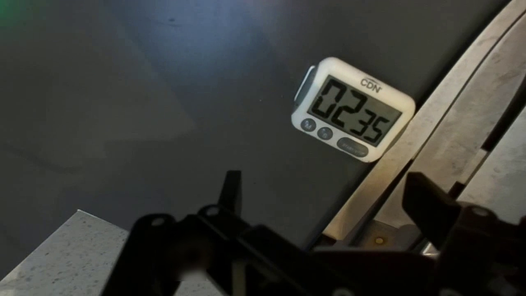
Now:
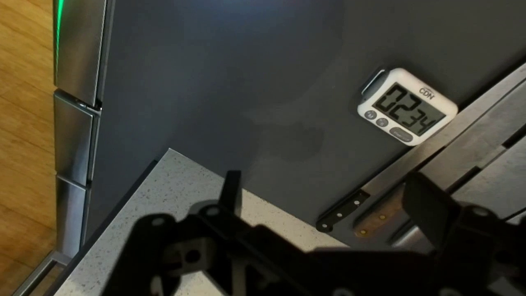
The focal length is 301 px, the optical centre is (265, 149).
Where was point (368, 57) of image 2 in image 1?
[294, 55]
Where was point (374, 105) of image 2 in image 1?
[309, 111]
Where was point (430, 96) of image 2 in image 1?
[376, 88]
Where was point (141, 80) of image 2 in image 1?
[30, 123]
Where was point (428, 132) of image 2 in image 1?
[385, 139]
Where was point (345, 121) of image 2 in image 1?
[285, 143]
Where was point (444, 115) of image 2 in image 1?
[399, 113]
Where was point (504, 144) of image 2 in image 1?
[483, 146]
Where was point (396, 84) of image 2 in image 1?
[330, 77]
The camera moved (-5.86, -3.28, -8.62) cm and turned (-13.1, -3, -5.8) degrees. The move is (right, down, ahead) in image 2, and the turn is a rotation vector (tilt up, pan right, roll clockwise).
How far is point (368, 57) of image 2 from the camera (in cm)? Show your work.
In image 1: (294, 55)
Lens distortion: small
With the camera's turn undone = (294, 55) rotated by (13.1, 3, 5.8) degrees = (328, -24)
Parallax in y = -24 - 57 = -81 px
Pixels from centre = -24 - 149 = -173 px
Depth = (focal length × move down - pixels from centre × move ahead) / parallax = (301 × (-3.28) - (-173) × (-8.62)) / (-81) = (-987.28 - 1491.26) / (-81) = -2478.54 / (-81) = 30.6 cm
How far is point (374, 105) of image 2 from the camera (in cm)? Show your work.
In image 1: (309, 111)
Lens distortion: small
With the camera's turn undone = (309, 111) rotated by (13.1, 3, 5.8) degrees = (336, 43)
Parallax in y = 43 - 105 = -62 px
Pixels from centre = 43 - 149 = -106 px
Depth = (focal length × move down - pixels from centre × move ahead) / parallax = (301 × (-3.28) - (-106) × (-8.62)) / (-62) = (-987.28 - 913.72) / (-62) = -1901 / (-62) = 30.7 cm
